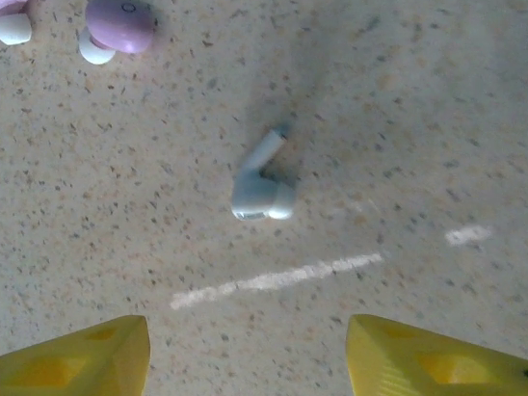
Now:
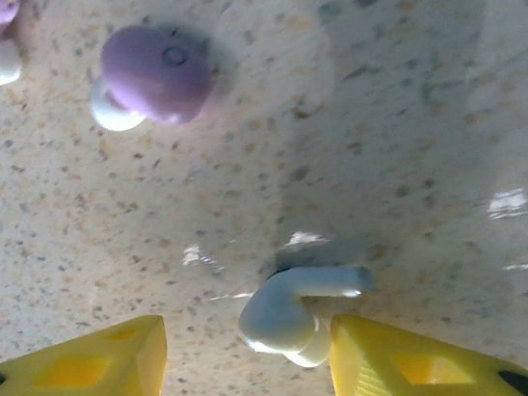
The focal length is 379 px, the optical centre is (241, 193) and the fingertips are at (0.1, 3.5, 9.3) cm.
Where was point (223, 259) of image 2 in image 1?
[172, 156]
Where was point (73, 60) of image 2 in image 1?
[66, 25]
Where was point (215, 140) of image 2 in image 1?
[159, 68]
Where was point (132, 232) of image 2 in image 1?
[109, 147]
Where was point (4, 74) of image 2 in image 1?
[21, 35]
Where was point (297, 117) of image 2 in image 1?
[206, 45]
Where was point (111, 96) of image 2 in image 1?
[92, 39]
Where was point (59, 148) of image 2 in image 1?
[56, 90]
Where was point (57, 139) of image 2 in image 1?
[55, 83]
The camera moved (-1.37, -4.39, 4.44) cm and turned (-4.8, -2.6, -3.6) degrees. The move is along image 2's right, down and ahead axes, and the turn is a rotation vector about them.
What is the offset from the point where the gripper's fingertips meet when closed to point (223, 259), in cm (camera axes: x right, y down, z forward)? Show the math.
In image 1: (172, 156)
Lens distortion: small
With the camera's turn undone = (172, 156) rotated by (4.8, 2.6, 3.6) degrees = (192, 120)
Parallax in y = 120 - 259 = -139 px
Pixels from centre = 120 - 193 = -73 px
Depth = (focal length * move down - pixels from centre * move ahead) / parallax = (379 * (-4.39) - (-73) * 4.44) / (-139) = (-1663.81 - (-324.12)) / (-139) = -1339.69 / (-139) = 9.6 cm
Right of the camera = (x - centre x) * depth / focal length = (223 - 241) * 9.6 / 379 = -0.5 cm
Down from the camera = (y - centre y) * depth / focal length = (259 - 193) * 9.6 / 379 = 1.7 cm
Offset = (right, down, depth) - fingertips = (-0.5, 1.7, 9.6) - (0.1, 3.5, 9.3) = (-0.6, -1.8, 0.3) cm
Between the fingers? maybe
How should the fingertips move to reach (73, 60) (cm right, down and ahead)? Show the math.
In image 1: (66, 25)
Lens distortion: small
With the camera's turn undone = (66, 25) rotated by (4.8, 2.6, 3.6) degrees = (92, -21)
Parallax in y = -21 - 60 = -81 px
Pixels from centre = -21 - 193 = -214 px
Depth = (focal length * move down - pixels from centre * move ahead) / parallax = (379 * (-4.39) - (-214) * 4.44) / (-81) = (-1663.81 - (-950.16)) / (-81) = -713.65 / (-81) = 8.8 cm
Right of the camera = (x - centre x) * depth / focal length = (73 - 241) * 8.8 / 379 = -3.9 cm
Down from the camera = (y - centre y) * depth / focal length = (60 - 193) * 8.8 / 379 = -3.1 cm
Offset = (right, down, depth) - fingertips = (-3.9, -3.1, 8.8) - (0.1, 3.5, 9.3) = (-4.0, -6.6, -0.5) cm
Between the fingers? no
